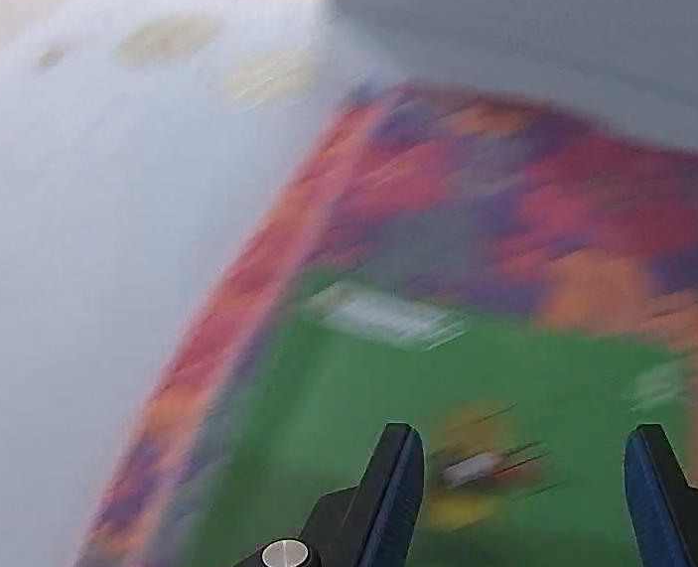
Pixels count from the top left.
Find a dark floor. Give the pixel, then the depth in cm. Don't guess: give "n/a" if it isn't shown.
n/a
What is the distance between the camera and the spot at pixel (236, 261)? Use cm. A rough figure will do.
28
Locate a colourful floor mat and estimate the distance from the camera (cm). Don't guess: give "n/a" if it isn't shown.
(425, 177), 30cm
